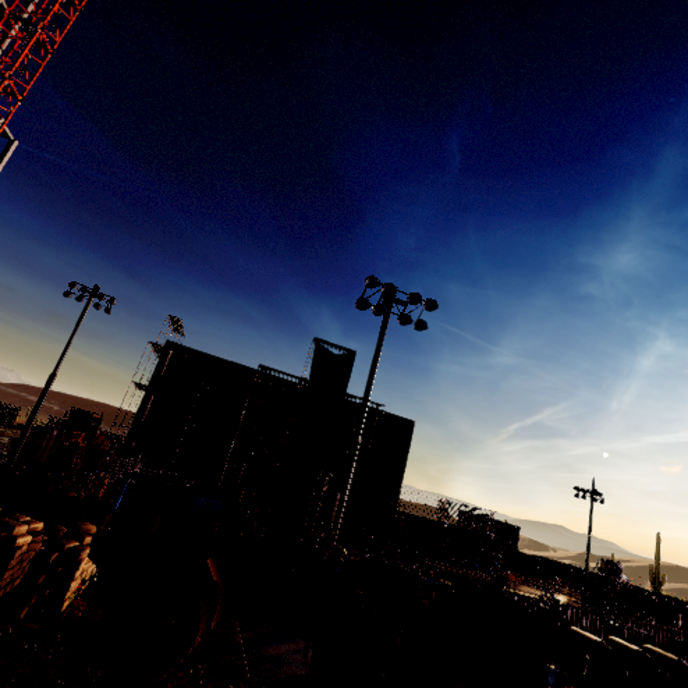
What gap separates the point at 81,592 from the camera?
11544mm

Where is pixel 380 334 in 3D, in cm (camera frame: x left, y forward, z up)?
(-133, 1614, 36)

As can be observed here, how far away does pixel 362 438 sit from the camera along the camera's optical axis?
41.8 meters

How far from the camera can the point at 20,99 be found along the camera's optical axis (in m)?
33.4

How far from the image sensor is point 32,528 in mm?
11296

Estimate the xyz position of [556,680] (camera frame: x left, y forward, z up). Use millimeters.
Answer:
(-6783, 14584, -10720)

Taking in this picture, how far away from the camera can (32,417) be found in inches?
961

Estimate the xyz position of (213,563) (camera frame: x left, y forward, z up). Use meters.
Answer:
(2.67, 9.26, -4.47)

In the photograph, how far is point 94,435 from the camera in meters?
34.8

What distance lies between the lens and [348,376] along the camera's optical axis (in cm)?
4054

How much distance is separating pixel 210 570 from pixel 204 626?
107cm

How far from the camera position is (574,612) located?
38970 mm

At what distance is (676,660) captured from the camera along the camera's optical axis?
16053mm
